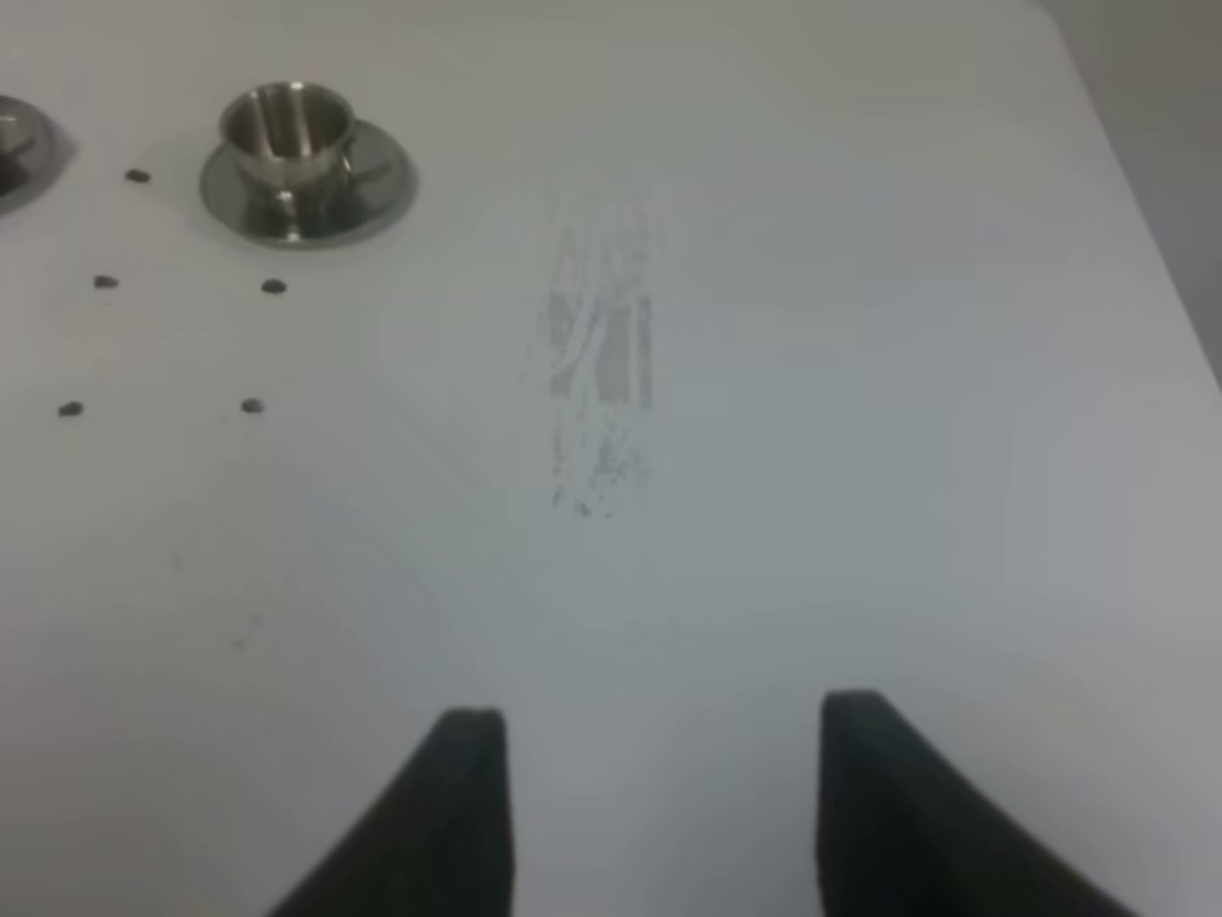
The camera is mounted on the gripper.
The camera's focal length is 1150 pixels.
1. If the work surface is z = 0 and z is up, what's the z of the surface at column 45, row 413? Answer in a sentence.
It's 0.0cm up.
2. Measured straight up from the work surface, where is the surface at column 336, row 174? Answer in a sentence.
Its height is 2.3cm.
